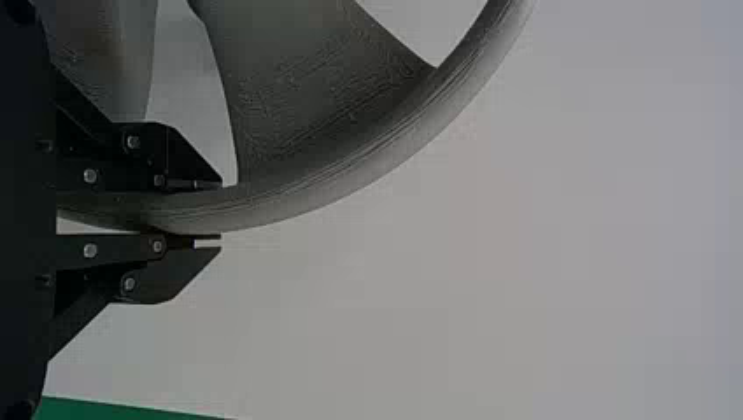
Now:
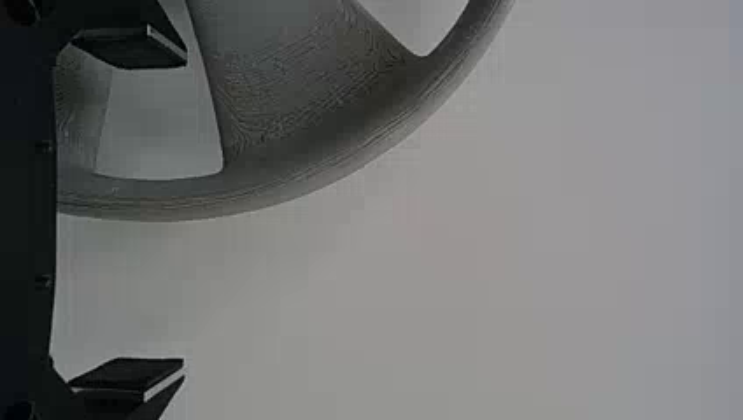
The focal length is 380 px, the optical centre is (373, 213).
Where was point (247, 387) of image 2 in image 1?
[248, 374]
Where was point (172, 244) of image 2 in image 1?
hidden
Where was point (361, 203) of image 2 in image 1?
[354, 228]
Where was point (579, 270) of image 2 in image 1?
[529, 296]
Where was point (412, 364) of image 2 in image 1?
[386, 365]
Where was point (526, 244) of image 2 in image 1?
[486, 271]
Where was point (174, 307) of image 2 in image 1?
[195, 301]
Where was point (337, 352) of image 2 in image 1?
[325, 350]
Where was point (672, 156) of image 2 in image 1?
[609, 209]
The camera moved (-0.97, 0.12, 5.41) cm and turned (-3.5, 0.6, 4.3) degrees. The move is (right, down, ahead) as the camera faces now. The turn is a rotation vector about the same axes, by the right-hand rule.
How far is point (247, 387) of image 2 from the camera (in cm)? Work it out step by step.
In image 1: (248, 374)
Lens distortion: small
Corrected for the turn = (248, 374) rotated by (3.5, -0.6, -4.3) degrees = (258, 357)
Parallax in y = 357 - 387 = -30 px
Pixels from centre = 357 - 213 = 144 px
Depth = (focal length · move down - pixels from centre · move ahead) / parallax = (380 · 0.12 - 144 · 5.41) / (-30) = (45.6 - 779.04) / (-30) = -733.44 / (-30) = 24.4 cm
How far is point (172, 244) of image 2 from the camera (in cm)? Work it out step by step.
In image 1: hidden, so can't triangulate
Depth ≈ 23.0 cm
